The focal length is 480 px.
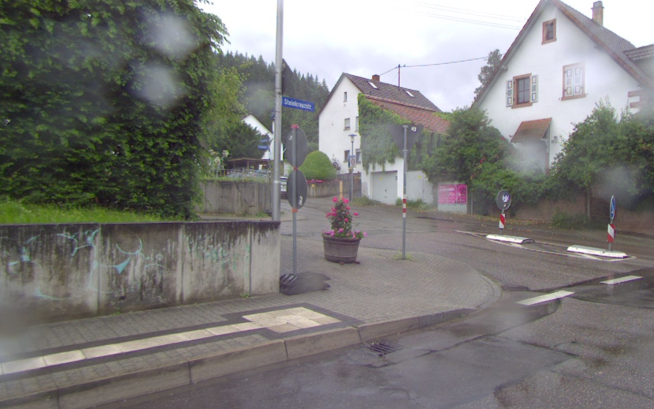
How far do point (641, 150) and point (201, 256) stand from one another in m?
18.2

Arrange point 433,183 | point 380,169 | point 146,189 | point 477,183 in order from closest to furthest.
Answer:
point 146,189 → point 477,183 → point 433,183 → point 380,169

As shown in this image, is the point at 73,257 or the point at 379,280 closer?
the point at 73,257

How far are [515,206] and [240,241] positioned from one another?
19.7 m

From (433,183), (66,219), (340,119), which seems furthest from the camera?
(340,119)

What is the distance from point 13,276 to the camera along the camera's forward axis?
537 cm

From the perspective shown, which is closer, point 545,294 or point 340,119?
point 545,294

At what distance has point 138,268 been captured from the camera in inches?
242

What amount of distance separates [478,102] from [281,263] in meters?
21.6

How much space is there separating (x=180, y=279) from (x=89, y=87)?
11.6 feet

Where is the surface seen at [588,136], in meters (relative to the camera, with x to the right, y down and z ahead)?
(10.82, -2.68, 18.94)

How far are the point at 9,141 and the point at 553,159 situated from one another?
772 inches

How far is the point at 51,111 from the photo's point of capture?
743 centimetres

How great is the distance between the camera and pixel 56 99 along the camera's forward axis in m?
7.27

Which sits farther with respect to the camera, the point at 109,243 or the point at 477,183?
the point at 477,183

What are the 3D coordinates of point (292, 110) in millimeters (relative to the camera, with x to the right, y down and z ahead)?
(-543, -1470, 7815)

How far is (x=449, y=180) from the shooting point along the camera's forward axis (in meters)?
26.1

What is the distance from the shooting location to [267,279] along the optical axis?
725cm

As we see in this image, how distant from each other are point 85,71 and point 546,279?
8649 millimetres

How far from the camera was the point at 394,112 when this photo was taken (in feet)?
97.8

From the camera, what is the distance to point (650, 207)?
18.7 metres

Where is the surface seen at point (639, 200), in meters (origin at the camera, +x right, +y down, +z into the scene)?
(12.97, -0.16, 18.92)

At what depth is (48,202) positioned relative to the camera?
7.70 meters
